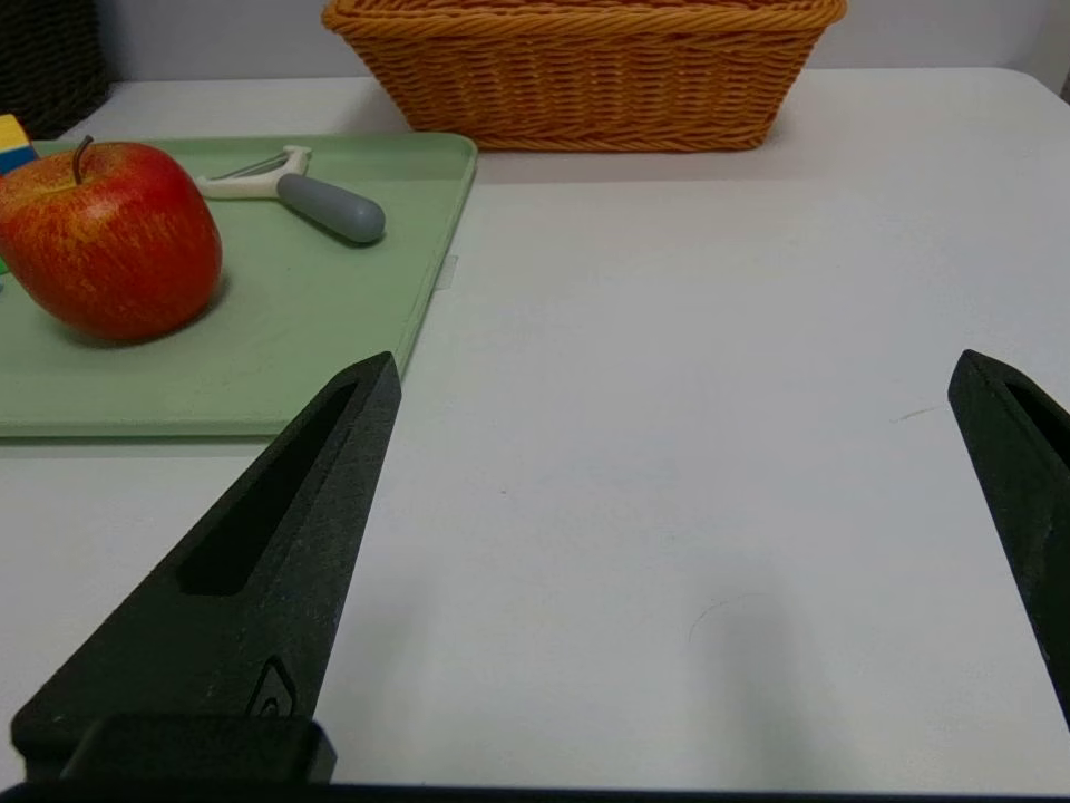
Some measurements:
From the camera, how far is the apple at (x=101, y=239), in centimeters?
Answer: Maybe 27.0 cm.
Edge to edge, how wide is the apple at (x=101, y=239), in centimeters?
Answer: Somewhere near 7.3 cm.
